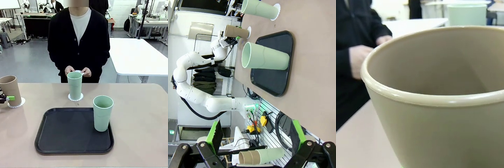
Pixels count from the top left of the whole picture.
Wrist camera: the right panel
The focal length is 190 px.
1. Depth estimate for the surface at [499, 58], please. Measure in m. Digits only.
0.103
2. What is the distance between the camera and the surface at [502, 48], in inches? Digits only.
3.9
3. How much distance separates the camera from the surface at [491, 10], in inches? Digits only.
72.5
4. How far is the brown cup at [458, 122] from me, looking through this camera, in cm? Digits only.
5.2
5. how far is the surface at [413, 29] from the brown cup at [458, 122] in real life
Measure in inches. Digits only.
41.3
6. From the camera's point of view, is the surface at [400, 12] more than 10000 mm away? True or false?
false
